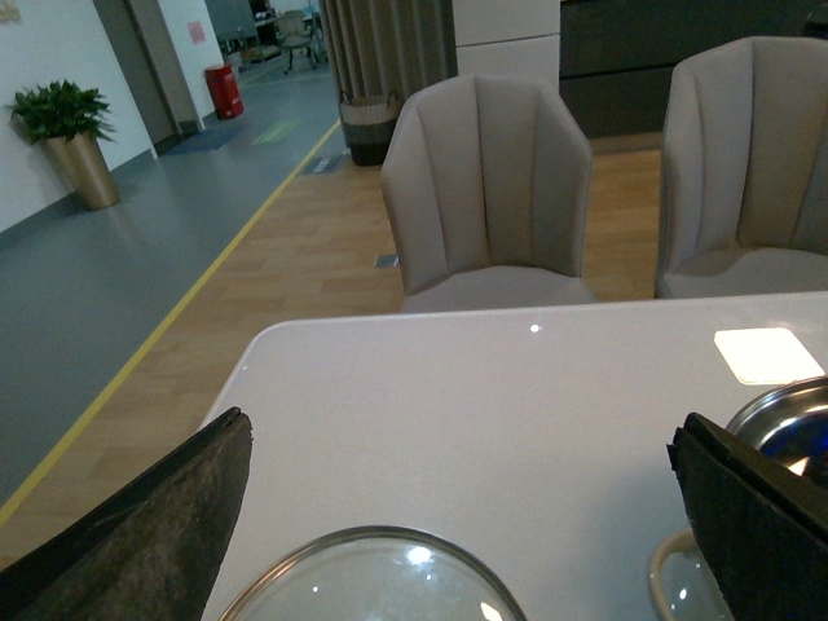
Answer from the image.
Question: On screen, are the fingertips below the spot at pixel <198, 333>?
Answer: Yes.

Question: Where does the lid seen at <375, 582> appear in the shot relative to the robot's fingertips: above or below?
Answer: In the shot, the lid seen at <375, 582> is below the robot's fingertips.

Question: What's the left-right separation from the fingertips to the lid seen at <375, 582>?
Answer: Roughly 3.6 cm to the left.

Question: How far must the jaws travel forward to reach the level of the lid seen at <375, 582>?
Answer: I'd say 15.9 cm.

